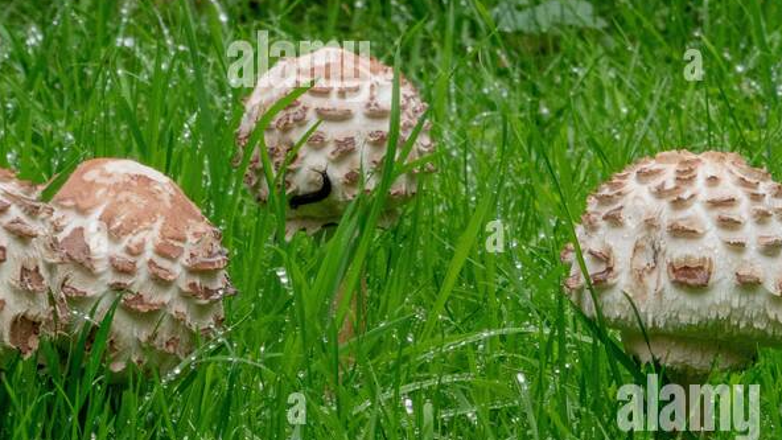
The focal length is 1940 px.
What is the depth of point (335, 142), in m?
2.926
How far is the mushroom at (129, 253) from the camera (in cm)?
255.5
